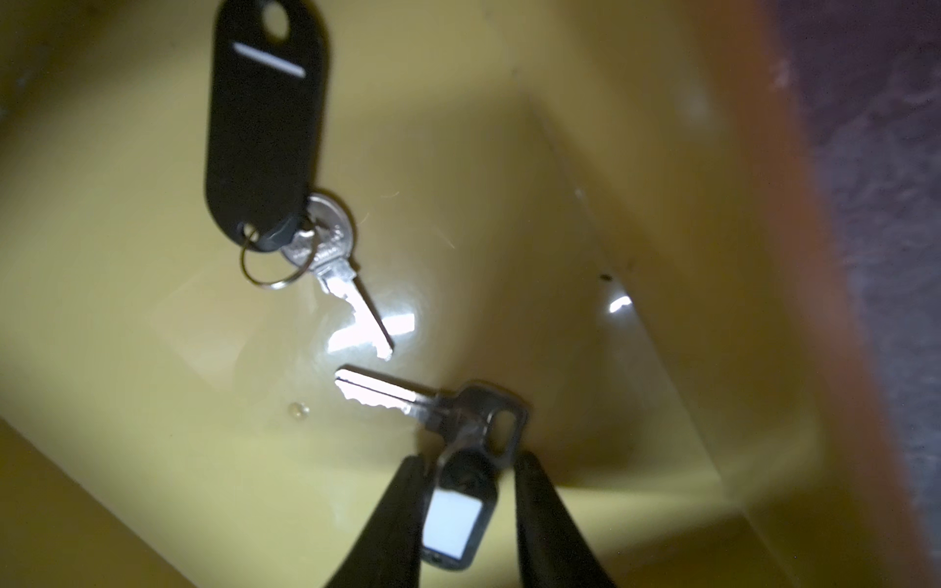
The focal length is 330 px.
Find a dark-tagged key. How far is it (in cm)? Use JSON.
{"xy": [269, 74], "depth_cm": 6.5}
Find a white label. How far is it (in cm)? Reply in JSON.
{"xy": [449, 521], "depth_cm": 9.8}
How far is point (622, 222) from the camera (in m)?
0.075
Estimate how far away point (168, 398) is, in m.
0.099
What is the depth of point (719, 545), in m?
0.098
